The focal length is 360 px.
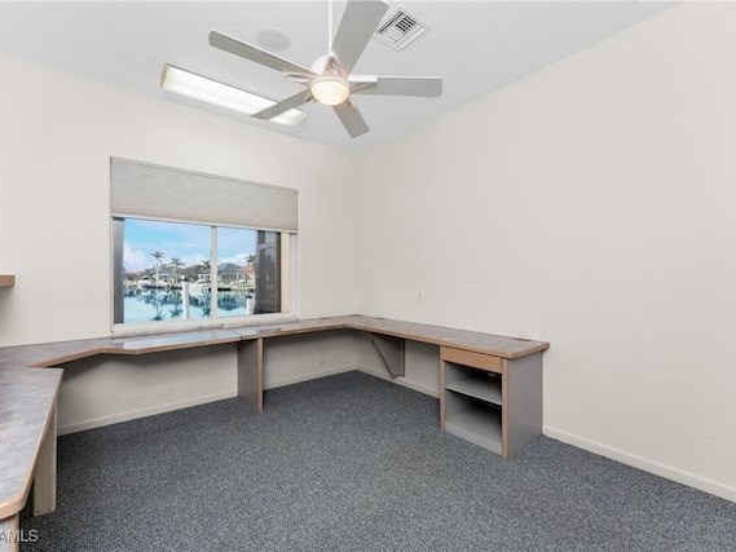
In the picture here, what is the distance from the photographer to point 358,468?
2335mm

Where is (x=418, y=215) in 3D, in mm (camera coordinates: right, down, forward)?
(551, -668, 3918)

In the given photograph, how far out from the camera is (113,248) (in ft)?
9.97

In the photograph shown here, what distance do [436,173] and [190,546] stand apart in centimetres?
346

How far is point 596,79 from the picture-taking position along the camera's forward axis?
8.29ft

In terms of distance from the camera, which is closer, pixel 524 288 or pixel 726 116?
pixel 726 116

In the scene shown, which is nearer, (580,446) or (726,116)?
(726,116)

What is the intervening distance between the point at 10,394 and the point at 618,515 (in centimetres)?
303

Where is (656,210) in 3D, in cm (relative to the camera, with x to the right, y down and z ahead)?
(182, -42, 228)

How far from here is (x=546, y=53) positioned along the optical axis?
2619mm

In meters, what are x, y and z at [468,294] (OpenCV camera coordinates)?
(0.96, 0.17, 3.40)

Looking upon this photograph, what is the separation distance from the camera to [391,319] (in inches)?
166

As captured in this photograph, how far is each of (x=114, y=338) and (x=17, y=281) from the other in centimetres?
76

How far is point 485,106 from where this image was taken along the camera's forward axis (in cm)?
323

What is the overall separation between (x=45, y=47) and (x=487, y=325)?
3988mm

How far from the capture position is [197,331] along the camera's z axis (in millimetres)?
3381

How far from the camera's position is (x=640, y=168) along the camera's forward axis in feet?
7.69

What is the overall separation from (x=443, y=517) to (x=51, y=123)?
3834 millimetres

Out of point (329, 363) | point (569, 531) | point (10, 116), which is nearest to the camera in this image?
point (569, 531)

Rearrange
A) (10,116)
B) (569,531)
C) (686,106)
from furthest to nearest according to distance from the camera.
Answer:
(10,116), (686,106), (569,531)

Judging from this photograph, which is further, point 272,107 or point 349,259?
point 349,259

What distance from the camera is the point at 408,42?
7.89 ft

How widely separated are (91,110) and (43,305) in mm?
1598
